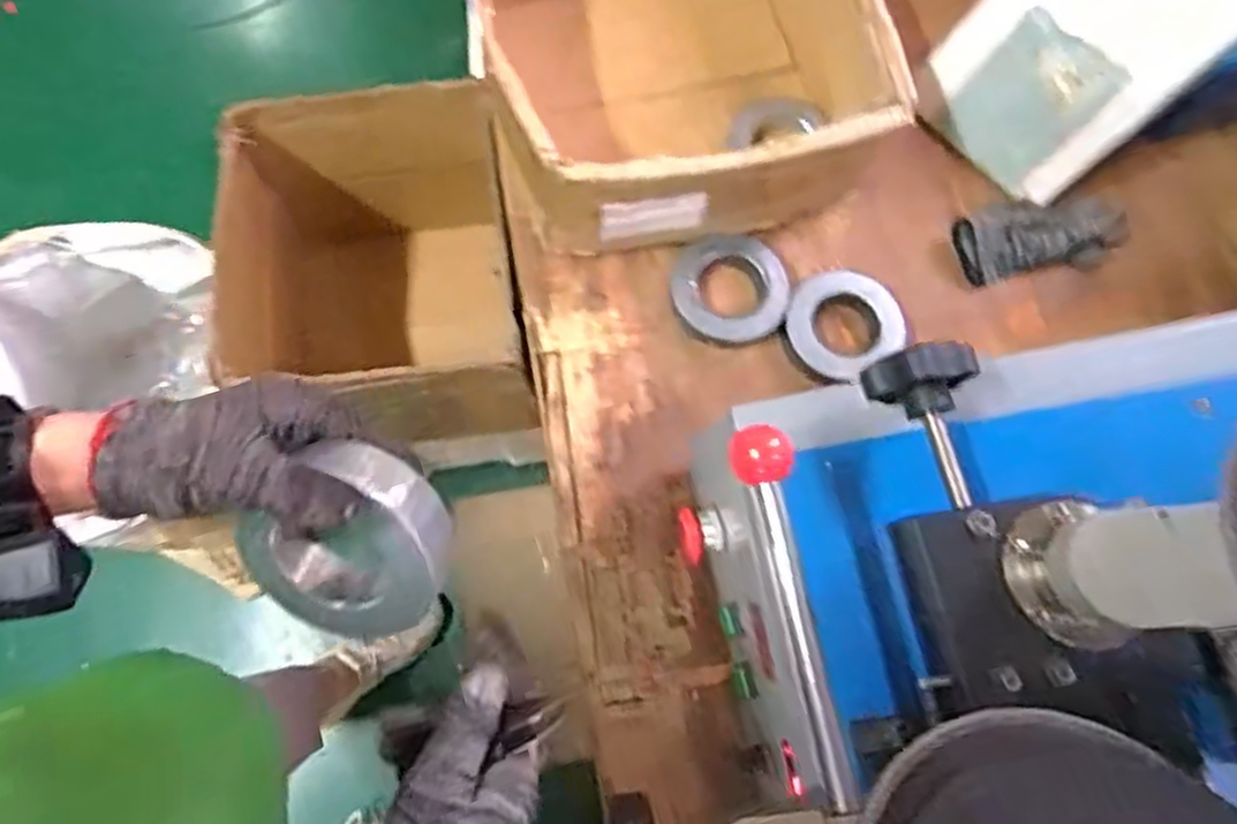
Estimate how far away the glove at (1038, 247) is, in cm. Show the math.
Opposite edges: (953, 253), (1124, 218)
Real size ≈ 16.6 cm
Size in the image = √((1124 - 953)² + (253 - 218)²) = 175 px
Focal length ≈ 820 px
Distance from the camera = focal length × real size / size in the image = 820 × 16.6 / 175 = 77.8 cm
